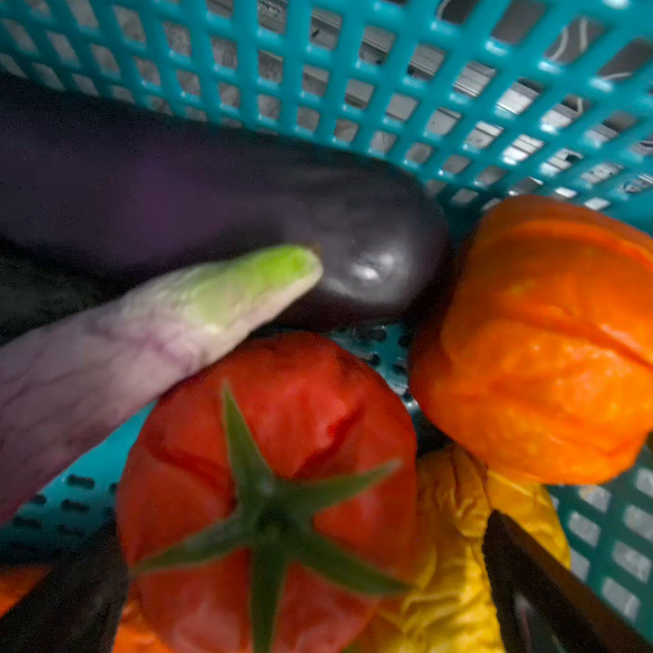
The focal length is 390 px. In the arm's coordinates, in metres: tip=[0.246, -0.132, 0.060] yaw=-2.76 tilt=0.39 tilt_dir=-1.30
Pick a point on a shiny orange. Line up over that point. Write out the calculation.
Shiny orange: at (561, 345)
Going straight down, the gripper lands at: (306, 538)
Offset right in the picture ≈ 0.052 m
Offset up in the picture ≈ 0.047 m
Picture right, in the arm's axes = (cos(yaw), sin(yaw)) = (cos(-2.76), sin(-2.76)) = (-0.928, -0.372)
Picture up, in the arm's axes = (-sin(yaw), cos(yaw)) = (0.372, -0.928)
Move = offset right × picture right + offset up × picture up = 0.052 × (-0.928, -0.372) + 0.047 × (0.372, -0.928) = (-0.031, -0.063) m
Target = tip + move = (0.246, -0.132) + (-0.031, -0.063) = (0.215, -0.195) m
Length of the move = √((-0.031)² + (-0.063)²) = 0.070 m
Lined up before the move (within 0.02 m)? 0.070 ≥ 0.02, so no
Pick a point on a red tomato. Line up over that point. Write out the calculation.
Red tomato: at (327, 417)
Going straight down, the gripper lands at: (306, 538)
Offset right in the picture ≈ 0.004 m
Offset up in the picture ≈ 0.032 m
Picture right, in the arm's axes = (cos(yaw), sin(yaw)) = (cos(-2.76), sin(-2.76)) = (-0.928, -0.372)
Picture up, in the arm's axes = (-sin(yaw), cos(yaw)) = (0.372, -0.928)
Move = offset right × picture right + offset up × picture up = 0.004 × (-0.928, -0.372) + 0.032 × (0.372, -0.928) = (0.008, -0.031) m
Target = tip + move = (0.246, -0.132) + (0.008, -0.031) = (0.254, -0.163) m
Length of the move = √(0.008² + (-0.031)²) = 0.032 m
Lined up before the move (within 0.02 m)? 0.032 ≥ 0.02, so no
